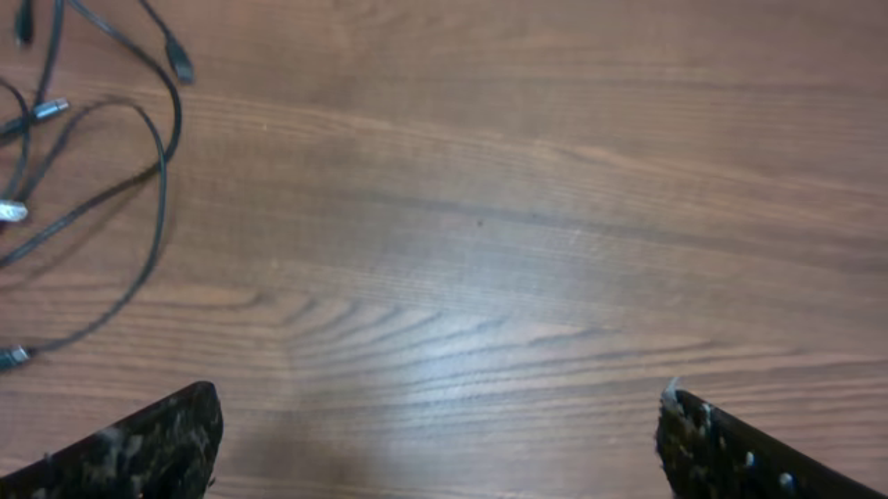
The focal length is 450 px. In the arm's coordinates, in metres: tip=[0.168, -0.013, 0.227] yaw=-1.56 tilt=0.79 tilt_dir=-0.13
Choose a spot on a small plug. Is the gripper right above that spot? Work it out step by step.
Small plug: pixel (181, 63)
Where the gripper would land: (394, 404)
Gap right in the image ≈ -0.190 m
Gap up in the image ≈ 0.265 m
Image right, in the arm's axes = (cos(yaw), sin(yaw)) = (cos(-1.56), sin(-1.56)) = (0.011, -1.000)
Image up, in the arm's axes = (-sin(yaw), cos(yaw)) = (1.000, 0.011)
Move = gap right * image right + gap up * image up = -0.190 * (0.011, -1.000) + 0.265 * (1.000, 0.011) = (0.263, 0.193) m
Goal = tip + move = (0.168, -0.013) + (0.263, 0.193) = (0.431, 0.180) m
Length of the move = sqrt(0.263^2 + 0.193^2) = 0.326 m
Lined up (within 0.02 m)? 0.326 >= 0.02, so no
